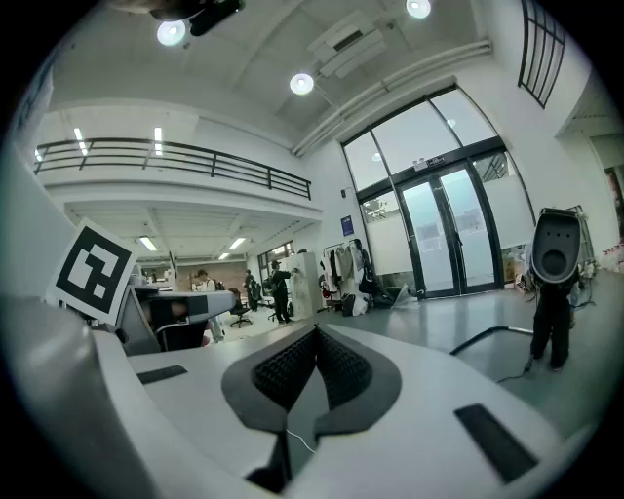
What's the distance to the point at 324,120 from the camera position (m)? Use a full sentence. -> Seen from the camera, the point at 324,120 lies at a depth of 3.247 m.
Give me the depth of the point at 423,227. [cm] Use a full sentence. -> The point at 423,227 appears at a camera distance of 255.6 cm.
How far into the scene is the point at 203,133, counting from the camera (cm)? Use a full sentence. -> Measured from the camera, the point at 203,133 is 211.6 cm away.
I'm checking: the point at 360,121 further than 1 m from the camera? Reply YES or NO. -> YES
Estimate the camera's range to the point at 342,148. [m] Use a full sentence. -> The distance between the lens and the point at 342,148 is 3.600 m.
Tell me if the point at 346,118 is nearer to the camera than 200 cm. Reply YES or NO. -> NO
